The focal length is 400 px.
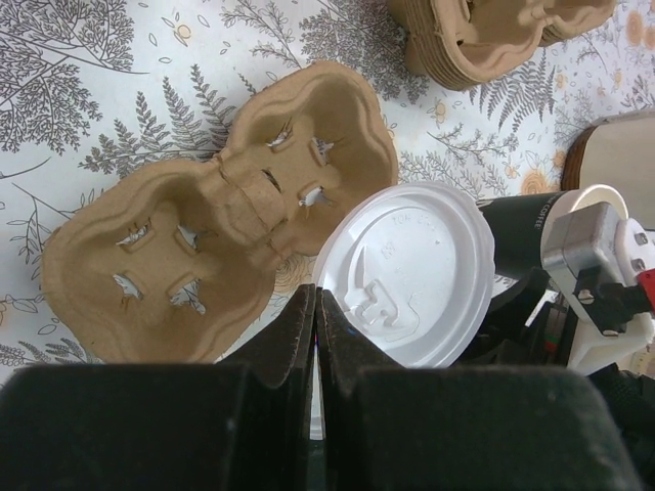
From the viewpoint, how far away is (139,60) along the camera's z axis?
0.23 metres

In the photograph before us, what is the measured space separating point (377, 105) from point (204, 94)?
0.11 meters

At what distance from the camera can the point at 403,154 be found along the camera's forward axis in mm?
327

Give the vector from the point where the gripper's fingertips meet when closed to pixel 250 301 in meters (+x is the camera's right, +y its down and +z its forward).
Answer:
(-0.039, 0.012, 0.085)

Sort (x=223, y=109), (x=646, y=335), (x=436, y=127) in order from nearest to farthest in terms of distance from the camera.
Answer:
(x=646, y=335) → (x=223, y=109) → (x=436, y=127)

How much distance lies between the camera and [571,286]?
16.5 centimetres

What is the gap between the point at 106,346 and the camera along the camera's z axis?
0.19 meters

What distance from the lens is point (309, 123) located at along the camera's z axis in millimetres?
280

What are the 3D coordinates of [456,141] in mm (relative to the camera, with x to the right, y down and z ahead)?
(122, -95, 354)

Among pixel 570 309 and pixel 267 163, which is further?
pixel 267 163

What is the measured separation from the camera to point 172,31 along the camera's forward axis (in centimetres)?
23.4

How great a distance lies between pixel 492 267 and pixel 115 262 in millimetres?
201

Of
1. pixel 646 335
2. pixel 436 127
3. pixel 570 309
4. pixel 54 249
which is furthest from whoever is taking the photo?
pixel 436 127

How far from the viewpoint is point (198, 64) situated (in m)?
0.24

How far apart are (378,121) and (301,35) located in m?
0.08

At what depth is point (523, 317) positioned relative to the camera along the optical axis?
0.23 m

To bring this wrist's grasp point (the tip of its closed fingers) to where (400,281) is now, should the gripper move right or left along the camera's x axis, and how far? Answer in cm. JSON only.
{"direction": "right", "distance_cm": 3.7}

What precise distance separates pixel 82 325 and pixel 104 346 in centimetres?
1.5

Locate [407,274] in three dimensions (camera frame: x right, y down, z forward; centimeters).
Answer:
(3.9, 1.1, 17.9)

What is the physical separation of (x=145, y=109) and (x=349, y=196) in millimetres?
138

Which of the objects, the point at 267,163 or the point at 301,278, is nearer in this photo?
the point at 267,163

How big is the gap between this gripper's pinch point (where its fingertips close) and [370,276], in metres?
0.03

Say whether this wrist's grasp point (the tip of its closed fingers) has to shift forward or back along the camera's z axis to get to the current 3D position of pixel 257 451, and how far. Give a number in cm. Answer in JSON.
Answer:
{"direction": "back", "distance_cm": 10.5}

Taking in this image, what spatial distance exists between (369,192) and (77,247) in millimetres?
177

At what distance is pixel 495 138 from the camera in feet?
1.24

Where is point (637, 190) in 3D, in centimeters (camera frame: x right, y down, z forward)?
(30.2, -5.6, 37.7)
